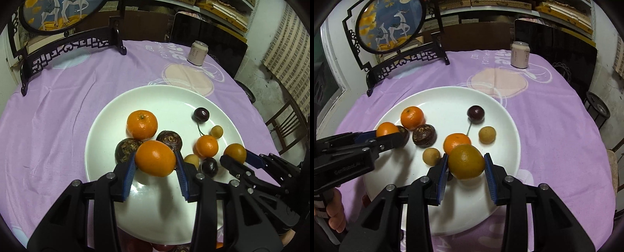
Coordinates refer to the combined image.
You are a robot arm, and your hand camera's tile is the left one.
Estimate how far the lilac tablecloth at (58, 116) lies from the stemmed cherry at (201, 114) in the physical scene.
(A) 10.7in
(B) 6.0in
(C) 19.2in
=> A
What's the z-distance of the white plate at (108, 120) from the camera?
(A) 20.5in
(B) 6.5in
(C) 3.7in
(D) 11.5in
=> B
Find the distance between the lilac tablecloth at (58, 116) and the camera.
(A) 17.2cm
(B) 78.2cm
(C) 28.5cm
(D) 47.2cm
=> A
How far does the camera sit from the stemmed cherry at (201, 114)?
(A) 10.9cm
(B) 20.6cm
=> B
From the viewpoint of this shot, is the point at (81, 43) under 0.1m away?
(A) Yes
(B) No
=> B
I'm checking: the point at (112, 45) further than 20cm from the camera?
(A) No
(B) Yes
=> B
